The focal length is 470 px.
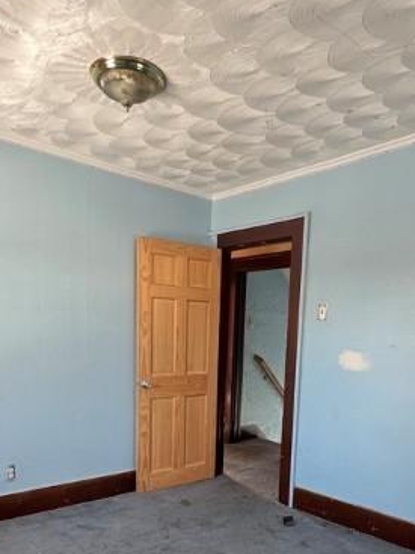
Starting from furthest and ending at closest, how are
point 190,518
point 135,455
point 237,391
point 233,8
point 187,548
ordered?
point 237,391
point 135,455
point 190,518
point 187,548
point 233,8

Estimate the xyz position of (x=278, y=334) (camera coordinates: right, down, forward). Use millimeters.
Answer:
(916, 785, 6118)

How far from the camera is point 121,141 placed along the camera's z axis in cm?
333

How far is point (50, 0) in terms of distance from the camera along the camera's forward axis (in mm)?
2054

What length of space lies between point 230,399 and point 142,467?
2.24m

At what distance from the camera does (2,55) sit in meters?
2.41

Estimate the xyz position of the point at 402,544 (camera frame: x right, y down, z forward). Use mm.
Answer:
(1251, 1693, 2708)

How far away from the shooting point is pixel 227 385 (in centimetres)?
434

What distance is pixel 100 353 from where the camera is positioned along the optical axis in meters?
3.57

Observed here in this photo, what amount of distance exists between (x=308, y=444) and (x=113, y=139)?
97.3 inches

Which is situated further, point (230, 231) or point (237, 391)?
point (237, 391)

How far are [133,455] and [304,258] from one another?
2.03 metres

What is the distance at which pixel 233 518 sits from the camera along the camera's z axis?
307 centimetres

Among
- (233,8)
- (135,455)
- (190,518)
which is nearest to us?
(233,8)

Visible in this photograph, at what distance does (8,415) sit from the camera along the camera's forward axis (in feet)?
10.1

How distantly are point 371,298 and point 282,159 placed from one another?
1.15 meters

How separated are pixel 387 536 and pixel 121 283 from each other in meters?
2.62

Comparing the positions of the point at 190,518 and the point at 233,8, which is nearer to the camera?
the point at 233,8

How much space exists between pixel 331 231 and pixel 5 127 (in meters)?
2.21

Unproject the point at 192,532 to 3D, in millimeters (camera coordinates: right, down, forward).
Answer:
(-98, 1672, 2815)

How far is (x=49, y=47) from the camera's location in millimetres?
2344

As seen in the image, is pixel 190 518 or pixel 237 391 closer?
pixel 190 518

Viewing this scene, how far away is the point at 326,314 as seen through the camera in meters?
3.44
